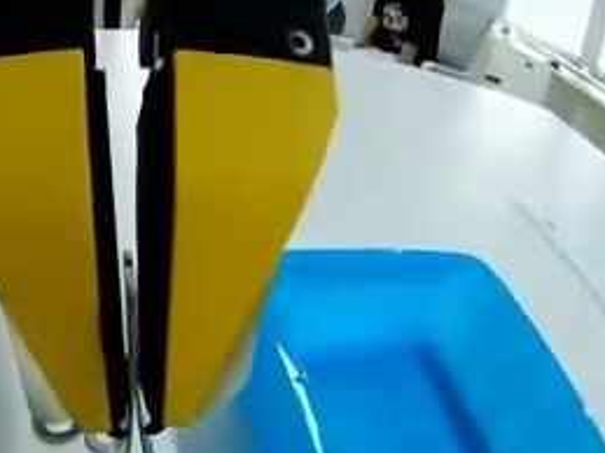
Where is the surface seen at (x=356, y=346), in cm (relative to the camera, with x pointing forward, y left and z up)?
(21.4, -2.5, -5.1)

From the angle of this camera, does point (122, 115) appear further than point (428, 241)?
Yes

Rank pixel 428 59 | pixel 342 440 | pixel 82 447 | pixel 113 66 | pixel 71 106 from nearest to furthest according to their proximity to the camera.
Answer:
pixel 71 106, pixel 82 447, pixel 342 440, pixel 113 66, pixel 428 59

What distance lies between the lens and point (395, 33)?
83.53 inches

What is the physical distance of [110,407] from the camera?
55mm

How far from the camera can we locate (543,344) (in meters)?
0.182

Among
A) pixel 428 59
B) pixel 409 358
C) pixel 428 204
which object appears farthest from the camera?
pixel 428 59

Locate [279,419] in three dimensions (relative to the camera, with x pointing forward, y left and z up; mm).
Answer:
(145, 5, -59)

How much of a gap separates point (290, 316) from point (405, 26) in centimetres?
216.7

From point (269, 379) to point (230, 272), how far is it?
0.341 feet

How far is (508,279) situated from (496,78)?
340.3 cm

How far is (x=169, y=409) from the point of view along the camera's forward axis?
0.188 feet

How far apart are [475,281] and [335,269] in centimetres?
7.4

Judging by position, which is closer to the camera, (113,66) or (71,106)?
(71,106)

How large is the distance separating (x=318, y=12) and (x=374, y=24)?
2.357m

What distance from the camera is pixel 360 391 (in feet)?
0.658

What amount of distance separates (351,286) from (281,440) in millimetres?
71

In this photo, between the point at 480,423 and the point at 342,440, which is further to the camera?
the point at 480,423

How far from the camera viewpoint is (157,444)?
0.507 ft

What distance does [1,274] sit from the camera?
4.7cm

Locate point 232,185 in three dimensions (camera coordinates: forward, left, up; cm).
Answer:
(5.8, 0.8, 0.5)

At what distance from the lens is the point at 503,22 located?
3270 millimetres

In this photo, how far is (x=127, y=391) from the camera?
0.059 meters
